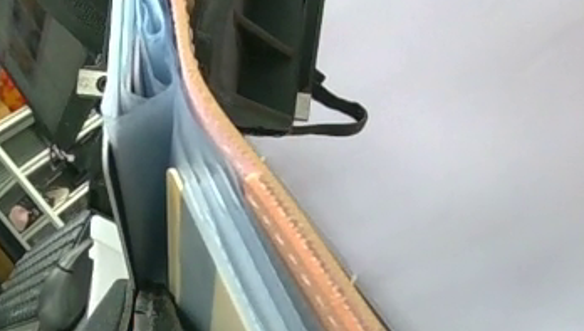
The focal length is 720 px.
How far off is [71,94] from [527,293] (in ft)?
1.531

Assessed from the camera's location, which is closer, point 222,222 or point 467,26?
point 222,222

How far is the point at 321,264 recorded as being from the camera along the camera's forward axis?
10.9 cm

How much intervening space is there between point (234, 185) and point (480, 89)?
21.57 inches

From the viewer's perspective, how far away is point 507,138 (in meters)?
0.645

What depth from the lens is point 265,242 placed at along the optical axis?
0.112 m

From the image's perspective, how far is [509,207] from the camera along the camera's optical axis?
0.673 meters

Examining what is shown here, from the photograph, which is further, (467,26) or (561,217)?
(561,217)

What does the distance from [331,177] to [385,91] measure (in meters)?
0.106

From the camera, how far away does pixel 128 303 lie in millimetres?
125

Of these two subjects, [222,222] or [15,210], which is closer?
[222,222]

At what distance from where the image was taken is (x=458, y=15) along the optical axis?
2.020 feet

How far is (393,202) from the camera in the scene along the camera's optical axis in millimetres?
711

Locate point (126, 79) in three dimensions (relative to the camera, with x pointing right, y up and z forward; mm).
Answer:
(-32, 16, 137)

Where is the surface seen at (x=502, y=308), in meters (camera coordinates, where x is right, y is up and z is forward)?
(0.195, -0.136, 0.718)

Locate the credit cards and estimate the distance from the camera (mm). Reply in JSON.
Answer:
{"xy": [136, 168], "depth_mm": 134}

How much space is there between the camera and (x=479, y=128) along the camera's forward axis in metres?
0.651

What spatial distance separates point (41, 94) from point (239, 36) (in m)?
0.611
